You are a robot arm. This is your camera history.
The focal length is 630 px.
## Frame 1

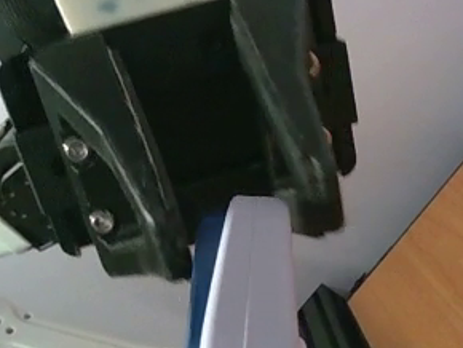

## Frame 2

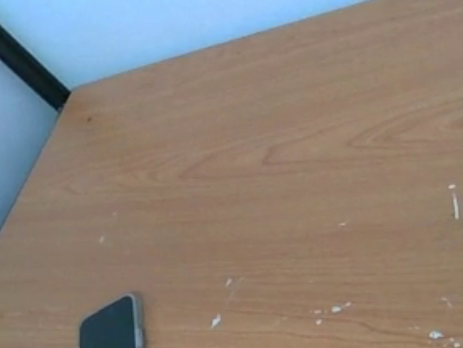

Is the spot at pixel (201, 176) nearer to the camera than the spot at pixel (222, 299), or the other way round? The spot at pixel (222, 299) is nearer.
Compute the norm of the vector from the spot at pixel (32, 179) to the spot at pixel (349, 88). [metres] That's roughly 0.479 m.
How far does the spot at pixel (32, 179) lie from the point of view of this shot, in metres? 0.881 m, roughly.
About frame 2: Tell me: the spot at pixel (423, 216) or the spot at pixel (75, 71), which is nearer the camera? The spot at pixel (423, 216) is the nearer one.
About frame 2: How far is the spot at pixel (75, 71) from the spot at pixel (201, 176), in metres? That's roughly 0.410 m.
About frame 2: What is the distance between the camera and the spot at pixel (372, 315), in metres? Looks like 0.453 m.
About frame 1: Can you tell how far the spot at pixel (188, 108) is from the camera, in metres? The spot at pixel (188, 108) sits about 0.182 m away.
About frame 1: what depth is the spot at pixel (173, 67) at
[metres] I'd estimate 0.176 m.
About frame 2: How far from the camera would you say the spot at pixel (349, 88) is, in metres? 0.623 m from the camera.
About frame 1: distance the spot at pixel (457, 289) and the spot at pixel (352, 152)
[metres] Somewhere around 0.372 m.
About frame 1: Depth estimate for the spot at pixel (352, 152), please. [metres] The camera is 0.211 m from the spot at pixel (352, 152).
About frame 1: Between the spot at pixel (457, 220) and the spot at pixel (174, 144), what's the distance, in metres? Estimated: 0.478 m.
